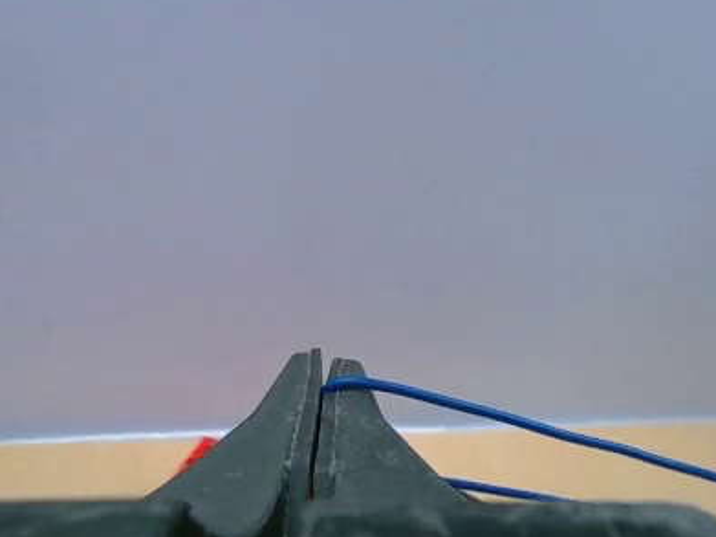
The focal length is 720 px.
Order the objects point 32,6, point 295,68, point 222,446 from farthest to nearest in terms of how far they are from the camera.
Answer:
point 295,68, point 32,6, point 222,446

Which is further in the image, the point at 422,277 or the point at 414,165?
the point at 422,277

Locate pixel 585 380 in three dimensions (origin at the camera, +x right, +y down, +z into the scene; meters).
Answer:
(0.260, 0.128, 0.816)

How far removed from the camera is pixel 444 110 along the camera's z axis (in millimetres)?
640

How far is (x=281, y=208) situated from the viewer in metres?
0.651

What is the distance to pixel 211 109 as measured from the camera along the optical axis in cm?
59.9

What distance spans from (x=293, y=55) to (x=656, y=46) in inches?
12.98

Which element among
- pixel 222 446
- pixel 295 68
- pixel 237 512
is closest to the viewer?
pixel 237 512

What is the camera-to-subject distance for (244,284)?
67.7 centimetres

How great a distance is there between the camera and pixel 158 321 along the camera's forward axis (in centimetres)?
67.6

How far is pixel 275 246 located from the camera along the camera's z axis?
2.185 feet

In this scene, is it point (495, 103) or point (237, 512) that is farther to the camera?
point (495, 103)

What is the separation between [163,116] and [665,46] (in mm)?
451

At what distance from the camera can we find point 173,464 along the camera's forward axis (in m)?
0.691

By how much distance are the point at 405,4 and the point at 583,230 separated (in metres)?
0.290

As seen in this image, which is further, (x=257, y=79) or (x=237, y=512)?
(x=257, y=79)

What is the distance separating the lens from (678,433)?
84.2 centimetres

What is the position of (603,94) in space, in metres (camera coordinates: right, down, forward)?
(0.226, -0.160, 0.663)

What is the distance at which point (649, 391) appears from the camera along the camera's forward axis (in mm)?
844

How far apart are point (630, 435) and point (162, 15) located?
2.185ft

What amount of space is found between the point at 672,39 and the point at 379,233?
318 millimetres

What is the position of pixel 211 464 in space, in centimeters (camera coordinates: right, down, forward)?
(-1.8, 2.5, 8.9)

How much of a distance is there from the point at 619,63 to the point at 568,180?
11.5cm
